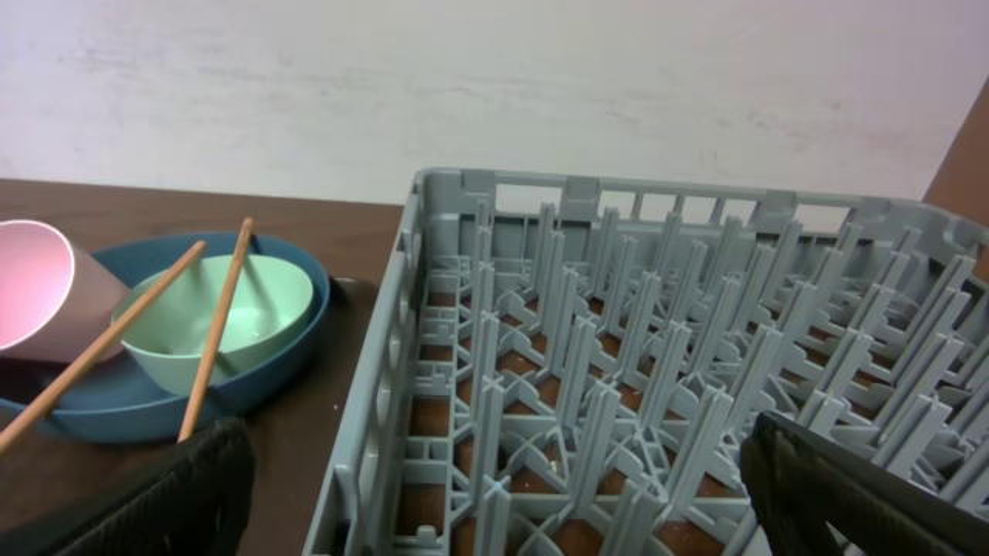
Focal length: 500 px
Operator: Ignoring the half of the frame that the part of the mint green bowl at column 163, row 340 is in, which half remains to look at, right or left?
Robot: right
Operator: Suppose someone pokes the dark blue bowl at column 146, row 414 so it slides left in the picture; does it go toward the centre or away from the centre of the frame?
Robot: away from the centre
